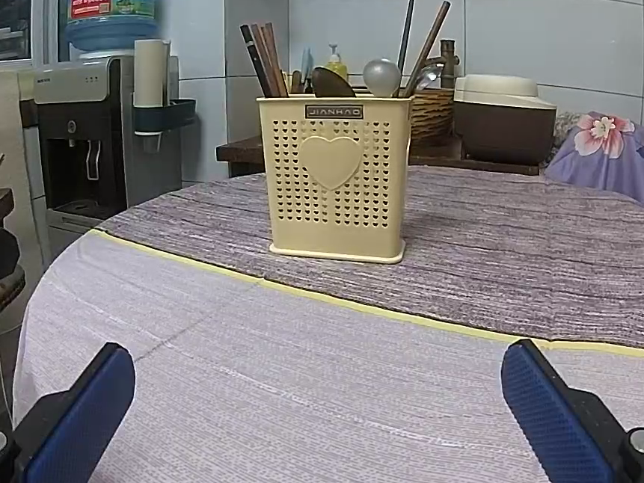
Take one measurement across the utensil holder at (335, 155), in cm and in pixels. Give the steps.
Real size ~ 13.1 cm
Edges: (267, 176), (405, 181)
Apparent size = sqrt((405 - 267)**2 + (181 - 176)**2) = 138 px
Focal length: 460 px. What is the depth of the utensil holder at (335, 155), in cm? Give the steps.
Distance = focal length * real size / apparent size = 460 * 13.1 / 138 = 43.7 cm
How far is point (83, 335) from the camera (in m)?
0.30
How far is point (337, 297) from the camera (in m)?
0.37
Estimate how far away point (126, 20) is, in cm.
104.6
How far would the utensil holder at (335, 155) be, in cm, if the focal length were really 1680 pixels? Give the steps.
Distance = focal length * real size / apparent size = 1680 * 13.1 / 138 = 159.5 cm
